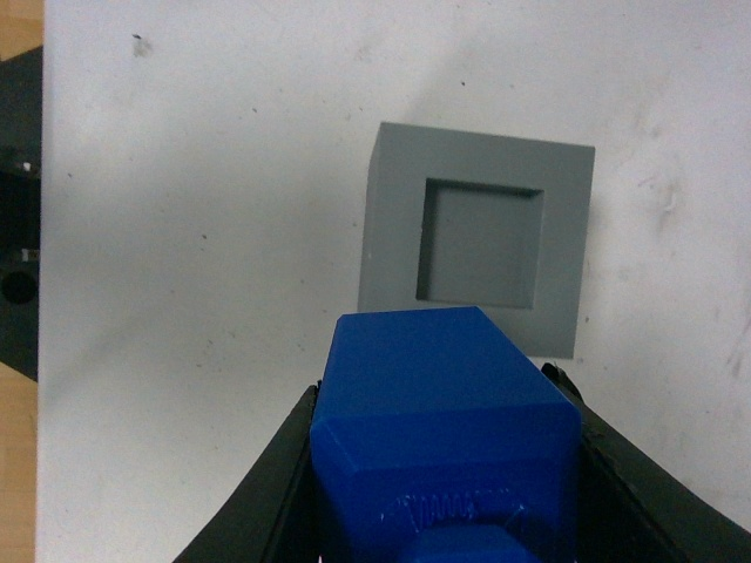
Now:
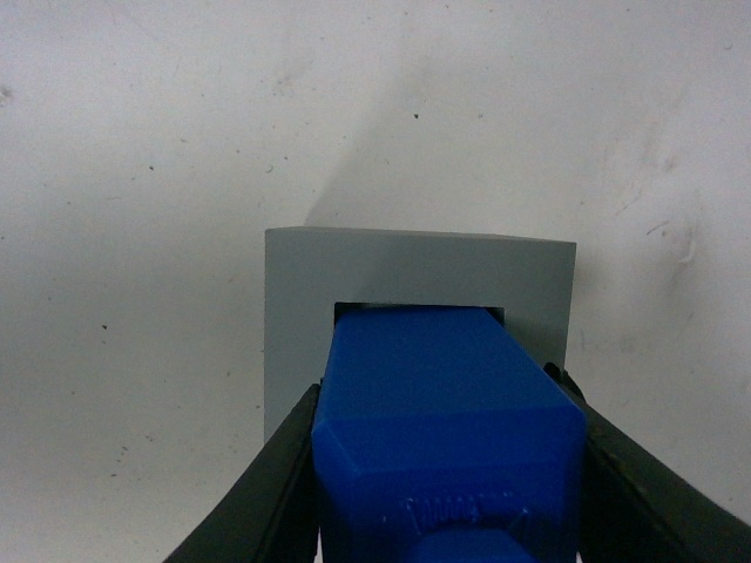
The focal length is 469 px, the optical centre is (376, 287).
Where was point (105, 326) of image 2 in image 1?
[204, 236]
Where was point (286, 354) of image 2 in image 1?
[387, 218]
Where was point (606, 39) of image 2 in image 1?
[606, 35]
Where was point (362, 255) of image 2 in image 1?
[445, 146]
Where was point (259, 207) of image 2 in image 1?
[338, 145]
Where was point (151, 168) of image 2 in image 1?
[254, 110]
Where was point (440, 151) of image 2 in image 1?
[480, 111]
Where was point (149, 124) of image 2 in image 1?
[256, 76]
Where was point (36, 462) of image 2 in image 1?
[136, 351]
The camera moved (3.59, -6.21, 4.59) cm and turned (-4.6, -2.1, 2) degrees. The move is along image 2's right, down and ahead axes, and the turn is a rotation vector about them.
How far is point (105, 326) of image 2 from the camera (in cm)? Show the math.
In image 1: (204, 236)
Lens distortion: small
With the camera's turn undone = (204, 236) rotated by (4.6, 2.1, -2) degrees = (219, 204)
Parallax in y = 204 - 326 = -122 px
Pixels from centre = 204 - 287 = -83 px
Depth = (focal length * move down - pixels from centre * move ahead) / parallax = (469 * (-6.21) - (-83) * 4.59) / (-122) = (-2912.49 - (-380.97)) / (-122) = -2531.52 / (-122) = 20.8 cm
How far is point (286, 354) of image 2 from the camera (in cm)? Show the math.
In image 1: (387, 218)
Lens distortion: small
With the camera's turn undone = (387, 218) rotated by (4.6, 2.1, -2) degrees = (401, 178)
Parallax in y = 178 - 354 = -176 px
Pixels from centre = 178 - 287 = -109 px
Depth = (focal length * move down - pixels from centre * move ahead) / parallax = (469 * (-6.21) - (-109) * 4.59) / (-176) = (-2912.49 - (-500.31)) / (-176) = -2412.18 / (-176) = 13.7 cm
